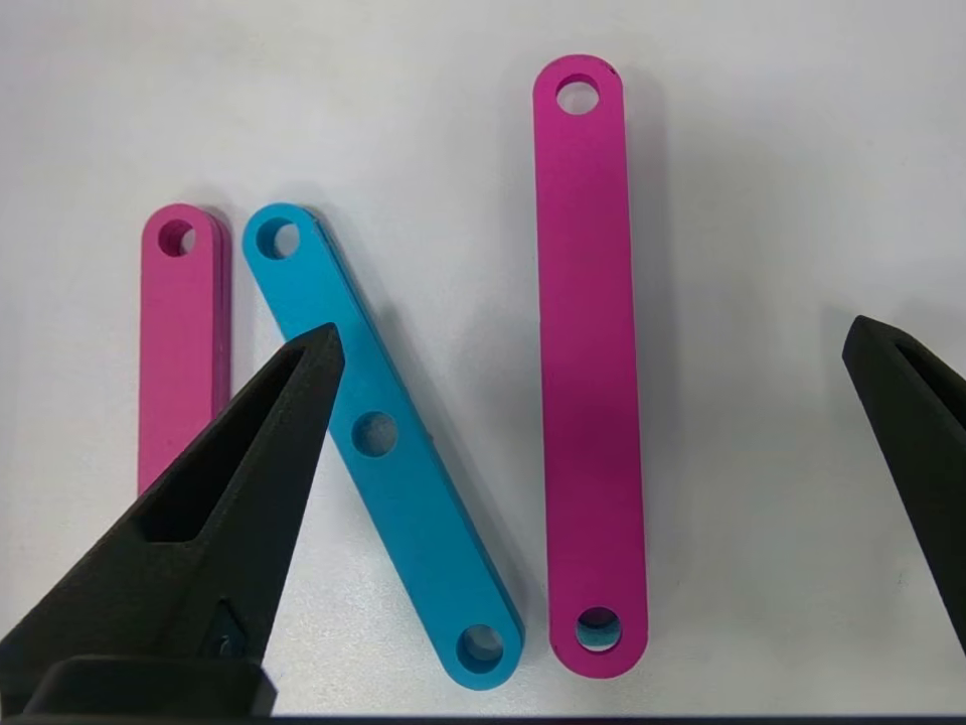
the pink strip grip opening (inches): 0.8
the pink strip tip-to-tip length (inches): 5.2
depth of the pink strip (inches): 5.4
